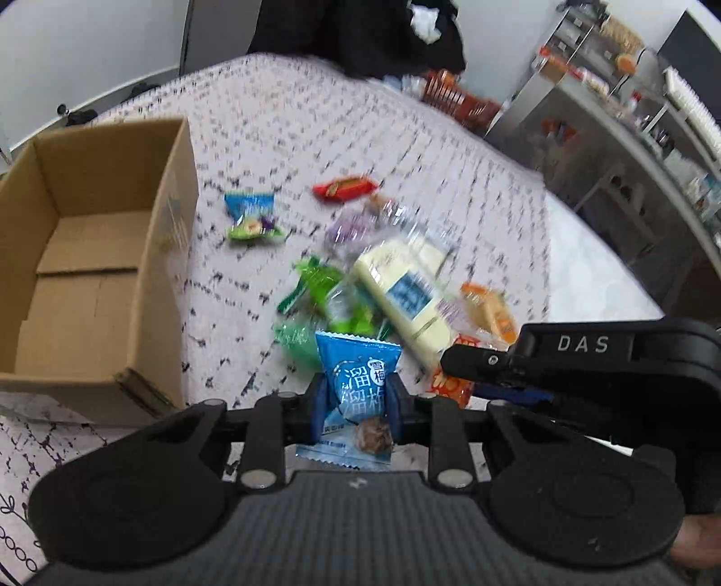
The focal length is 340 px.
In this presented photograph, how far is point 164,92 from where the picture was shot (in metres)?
0.36

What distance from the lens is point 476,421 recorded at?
0.09 metres

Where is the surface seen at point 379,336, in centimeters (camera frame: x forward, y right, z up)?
(25.1, 1.7, -2.7)

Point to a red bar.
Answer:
(344, 187)

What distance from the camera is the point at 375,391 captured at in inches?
5.51

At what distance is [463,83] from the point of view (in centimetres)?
62.4

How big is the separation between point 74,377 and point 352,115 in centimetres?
48.7

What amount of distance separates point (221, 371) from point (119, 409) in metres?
0.09

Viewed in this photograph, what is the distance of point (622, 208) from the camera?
0.71 meters

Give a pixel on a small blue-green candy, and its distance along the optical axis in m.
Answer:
[250,214], 0.274 m

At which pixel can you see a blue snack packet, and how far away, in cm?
[358,383], 14.1 cm

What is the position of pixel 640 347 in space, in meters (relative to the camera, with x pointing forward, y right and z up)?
(0.073, 0.085, -0.014)

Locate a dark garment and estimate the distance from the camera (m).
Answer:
[360, 32], 0.478 m

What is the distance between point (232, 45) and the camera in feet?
3.39

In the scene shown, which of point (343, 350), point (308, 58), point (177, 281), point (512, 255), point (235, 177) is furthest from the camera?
point (308, 58)

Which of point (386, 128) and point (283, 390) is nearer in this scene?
point (283, 390)

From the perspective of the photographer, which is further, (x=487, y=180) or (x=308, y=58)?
(x=308, y=58)

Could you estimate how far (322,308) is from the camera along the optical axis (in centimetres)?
21.7

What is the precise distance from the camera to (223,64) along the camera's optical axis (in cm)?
44.5

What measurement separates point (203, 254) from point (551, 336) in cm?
25.7

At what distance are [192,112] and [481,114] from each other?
566mm

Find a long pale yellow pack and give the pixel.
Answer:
(400, 293)
